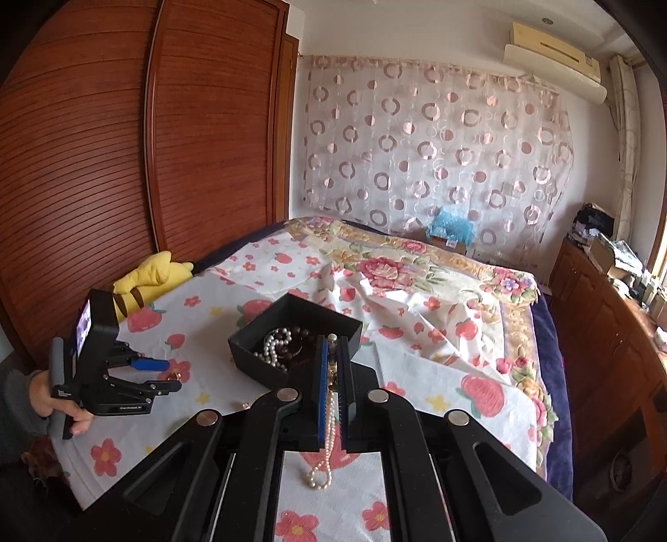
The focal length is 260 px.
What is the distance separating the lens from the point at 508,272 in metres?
1.139

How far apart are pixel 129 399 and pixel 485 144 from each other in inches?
85.55

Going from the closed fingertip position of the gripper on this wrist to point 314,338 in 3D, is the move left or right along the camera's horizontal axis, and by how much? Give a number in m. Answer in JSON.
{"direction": "left", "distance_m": 0.026}

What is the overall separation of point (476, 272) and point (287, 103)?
2.004 metres

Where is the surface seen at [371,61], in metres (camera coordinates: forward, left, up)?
(1.486, -0.312, 1.765)

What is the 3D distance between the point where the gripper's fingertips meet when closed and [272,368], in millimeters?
164

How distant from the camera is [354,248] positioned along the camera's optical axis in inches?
51.95

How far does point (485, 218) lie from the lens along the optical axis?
5.606ft

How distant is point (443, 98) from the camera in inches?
56.01

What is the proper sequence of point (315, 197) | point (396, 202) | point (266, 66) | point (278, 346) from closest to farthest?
point (278, 346) < point (266, 66) < point (396, 202) < point (315, 197)

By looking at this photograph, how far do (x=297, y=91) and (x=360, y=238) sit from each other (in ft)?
5.281

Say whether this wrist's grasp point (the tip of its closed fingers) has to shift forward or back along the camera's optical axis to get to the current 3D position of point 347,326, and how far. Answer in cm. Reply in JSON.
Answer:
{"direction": "forward", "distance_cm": 21.9}

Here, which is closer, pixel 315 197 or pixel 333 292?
pixel 333 292

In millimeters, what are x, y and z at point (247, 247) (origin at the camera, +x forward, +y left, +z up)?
(1068, 367, 148)

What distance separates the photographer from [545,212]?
1400 mm

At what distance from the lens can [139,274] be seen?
22.35 inches

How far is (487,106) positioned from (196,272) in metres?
2.113

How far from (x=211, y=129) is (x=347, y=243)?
0.887 metres

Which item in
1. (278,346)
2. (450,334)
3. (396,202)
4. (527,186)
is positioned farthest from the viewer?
(396,202)

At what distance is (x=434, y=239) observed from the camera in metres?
1.799

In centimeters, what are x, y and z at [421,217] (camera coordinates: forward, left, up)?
(197.2, -73.0, 51.9)

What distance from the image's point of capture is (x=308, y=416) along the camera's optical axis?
74mm

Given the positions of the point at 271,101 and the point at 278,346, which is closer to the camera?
the point at 278,346

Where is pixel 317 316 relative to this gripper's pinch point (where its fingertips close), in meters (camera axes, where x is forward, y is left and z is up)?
(0.239, 0.022, -0.014)

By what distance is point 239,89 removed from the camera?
869 millimetres

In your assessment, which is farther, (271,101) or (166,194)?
(271,101)

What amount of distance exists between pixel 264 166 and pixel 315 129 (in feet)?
3.436
